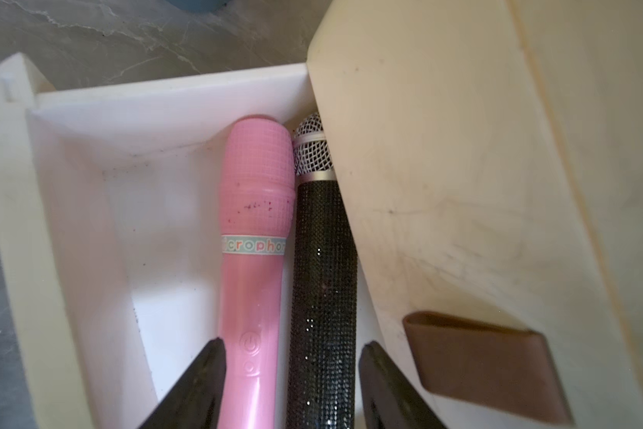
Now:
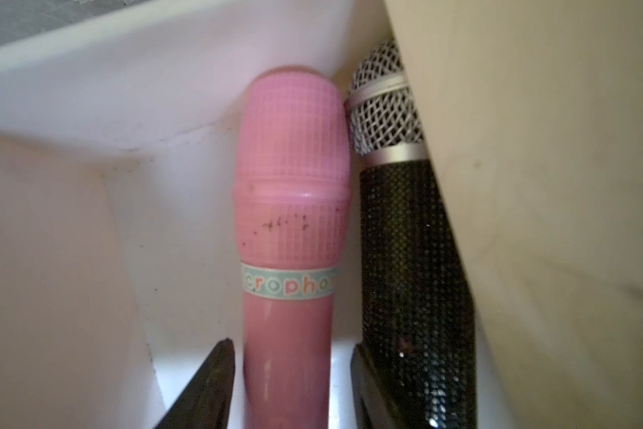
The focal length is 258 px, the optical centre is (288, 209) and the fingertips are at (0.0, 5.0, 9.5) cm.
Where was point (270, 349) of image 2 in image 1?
[243, 286]
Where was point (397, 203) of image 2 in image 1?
[320, 203]
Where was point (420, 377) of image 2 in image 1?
[332, 305]
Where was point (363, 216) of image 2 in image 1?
[298, 210]
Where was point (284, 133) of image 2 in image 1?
[259, 153]
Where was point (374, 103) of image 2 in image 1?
[308, 145]
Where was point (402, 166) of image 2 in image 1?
[324, 182]
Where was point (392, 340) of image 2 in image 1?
[315, 284]
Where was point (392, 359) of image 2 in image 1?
[317, 295]
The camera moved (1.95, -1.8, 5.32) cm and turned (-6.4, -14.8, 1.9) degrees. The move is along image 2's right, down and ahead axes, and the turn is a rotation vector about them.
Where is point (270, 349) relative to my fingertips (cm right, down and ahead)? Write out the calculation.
Same point in image 1: (243, 286)
Lens distortion: small
Without the rotation = (243, 286) rotated by (6.4, 14.8, -1.9) degrees = (313, 255)
Disparity in y = 255 − 349 = -94 px
Pixels from centre = 255 − 209 = 46 px
Depth = (focal length × move down − pixels from centre × move ahead) / disparity = (258 × (-1.8) − 46 × 5.32) / (-94) = (-464.4 − 244.72) / (-94) = -709.12 / (-94) = 7.5 cm
Right of the camera ≈ -0.5 cm
Down from the camera ≈ 3.8 cm
From the fingertips = (right, down, depth) − fingertips = (-0.5, 3.8, 7.5) − (0.0, 5.0, 9.5) = (-0.5, -1.2, -2.0) cm
Between the fingers? no
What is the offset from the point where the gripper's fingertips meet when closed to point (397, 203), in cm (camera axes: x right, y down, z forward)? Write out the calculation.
Same point in image 1: (320, 203)
Lens distortion: small
Without the rotation = (320, 203) rotated by (6.4, 14.8, -1.9) degrees = (392, 170)
Disparity in y = 170 − 203 = -33 px
Pixels from centre = 170 − 209 = -39 px
Depth = (focal length × move down − pixels from centre × move ahead) / disparity = (258 × (-1.8) − (-39) × 5.32) / (-33) = (-464.4 − (-207.48)) / (-33) = -256.92 / (-33) = 7.8 cm
Right of the camera = (x − centre x) × depth / focal length = (397 − 288) × 7.8 / 258 = 3.3 cm
Down from the camera = (y − centre y) × depth / focal length = (203 − 209) × 7.8 / 258 = -0.2 cm
From the fingertips = (right, down, depth) − fingertips = (3.3, -0.2, 7.8) − (0.0, 5.0, 9.5) = (3.3, -5.2, -1.7) cm
Between the fingers? no
